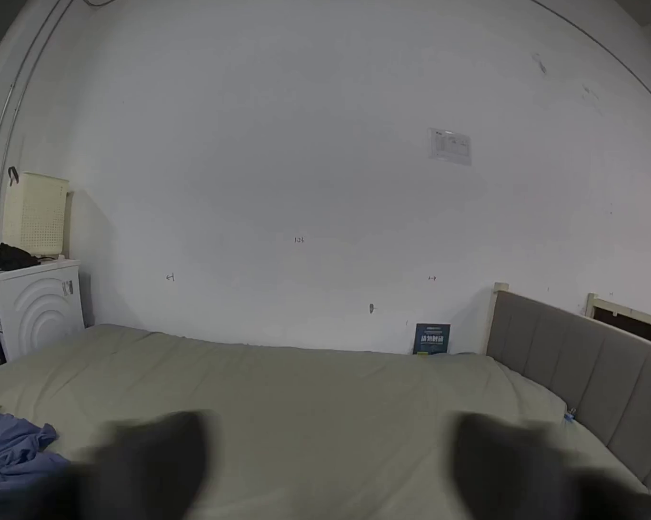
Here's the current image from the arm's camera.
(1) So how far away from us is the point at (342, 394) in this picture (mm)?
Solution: That's 733 millimetres.
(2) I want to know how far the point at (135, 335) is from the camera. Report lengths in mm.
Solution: 1026 millimetres, roughly.
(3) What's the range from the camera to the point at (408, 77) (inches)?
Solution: Somewhere near 44.7 inches.
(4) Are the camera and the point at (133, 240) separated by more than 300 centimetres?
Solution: No.
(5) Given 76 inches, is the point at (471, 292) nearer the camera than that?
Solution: Yes.
